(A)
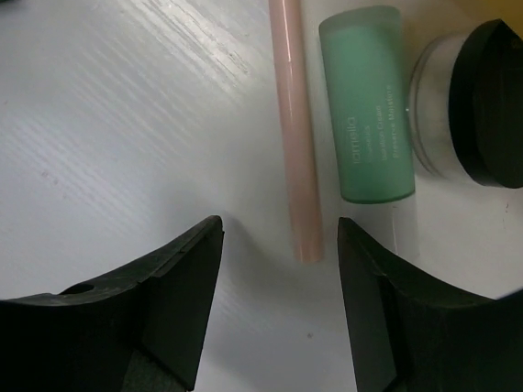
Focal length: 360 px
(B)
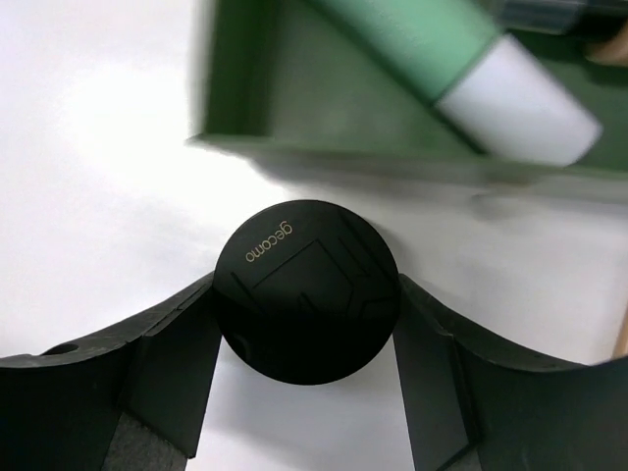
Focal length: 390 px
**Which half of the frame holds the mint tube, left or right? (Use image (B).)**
Right.

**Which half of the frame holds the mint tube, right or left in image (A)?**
Right.

